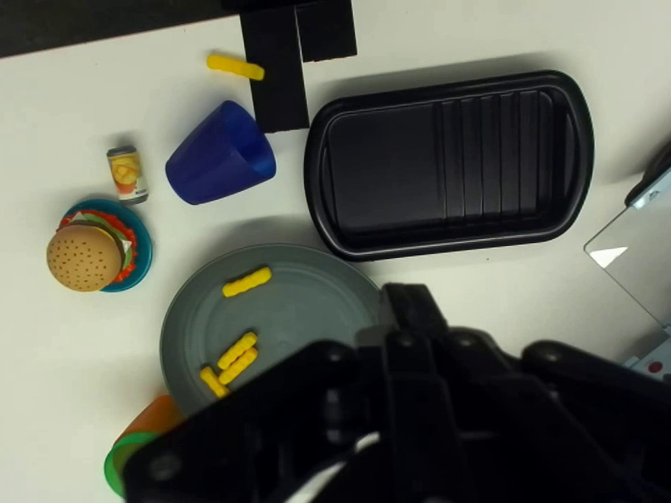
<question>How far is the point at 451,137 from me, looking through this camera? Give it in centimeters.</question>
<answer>around 49.0 centimeters</answer>
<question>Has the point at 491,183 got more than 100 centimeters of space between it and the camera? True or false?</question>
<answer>false</answer>
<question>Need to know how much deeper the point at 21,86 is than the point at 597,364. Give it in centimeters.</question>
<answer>around 35.4 centimeters</answer>
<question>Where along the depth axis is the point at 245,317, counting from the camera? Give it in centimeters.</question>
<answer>around 54.4 centimeters</answer>
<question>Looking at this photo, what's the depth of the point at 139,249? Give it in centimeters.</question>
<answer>around 51.2 centimeters</answer>
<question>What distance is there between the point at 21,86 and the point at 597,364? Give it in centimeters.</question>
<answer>around 53.6 centimeters</answer>
